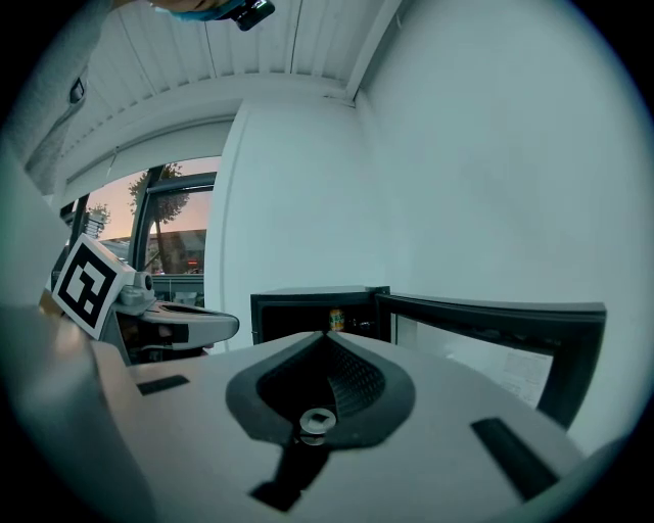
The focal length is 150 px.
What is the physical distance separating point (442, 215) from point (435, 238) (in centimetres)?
10.6

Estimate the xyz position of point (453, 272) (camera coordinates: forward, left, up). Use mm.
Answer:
(514, -498, -60)

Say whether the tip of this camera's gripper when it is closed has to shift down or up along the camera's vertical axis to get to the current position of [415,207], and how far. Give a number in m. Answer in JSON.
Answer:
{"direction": "up", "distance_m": 0.299}

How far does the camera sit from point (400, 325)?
1.037 feet

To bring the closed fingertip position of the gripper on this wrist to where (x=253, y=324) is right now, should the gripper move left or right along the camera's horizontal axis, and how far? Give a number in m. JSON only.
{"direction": "left", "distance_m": 0.201}

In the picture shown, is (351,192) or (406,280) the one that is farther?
(351,192)

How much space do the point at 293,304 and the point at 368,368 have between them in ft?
1.216

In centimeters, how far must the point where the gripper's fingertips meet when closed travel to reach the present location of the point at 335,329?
46.1

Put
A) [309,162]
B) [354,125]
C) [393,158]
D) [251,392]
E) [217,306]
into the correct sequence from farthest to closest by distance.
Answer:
[354,125] → [309,162] → [393,158] → [217,306] → [251,392]

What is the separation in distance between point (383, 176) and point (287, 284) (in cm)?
86.5

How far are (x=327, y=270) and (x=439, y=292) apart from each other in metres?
0.551

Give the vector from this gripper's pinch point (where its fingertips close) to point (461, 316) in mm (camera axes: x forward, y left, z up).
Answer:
(32, -161, -15)

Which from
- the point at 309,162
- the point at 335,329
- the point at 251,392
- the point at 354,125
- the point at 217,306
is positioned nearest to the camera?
the point at 251,392

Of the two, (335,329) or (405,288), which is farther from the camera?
(405,288)

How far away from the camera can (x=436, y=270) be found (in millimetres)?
594

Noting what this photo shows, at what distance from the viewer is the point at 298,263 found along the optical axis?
79.6 cm

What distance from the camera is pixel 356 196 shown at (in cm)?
92.2

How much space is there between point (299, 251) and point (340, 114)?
1.227m

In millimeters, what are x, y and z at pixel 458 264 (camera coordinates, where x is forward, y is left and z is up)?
(491, -502, -27)

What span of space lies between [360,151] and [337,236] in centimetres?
69.5

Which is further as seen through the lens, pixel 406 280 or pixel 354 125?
pixel 354 125

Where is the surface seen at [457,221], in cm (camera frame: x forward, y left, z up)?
(48.6, -49.9, 13.9)

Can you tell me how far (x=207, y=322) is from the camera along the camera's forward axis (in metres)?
0.123

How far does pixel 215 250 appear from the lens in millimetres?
707

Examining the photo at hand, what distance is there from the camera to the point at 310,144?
92.0 cm

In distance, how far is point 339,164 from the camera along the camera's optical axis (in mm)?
936

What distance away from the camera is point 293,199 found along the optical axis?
84.0 cm
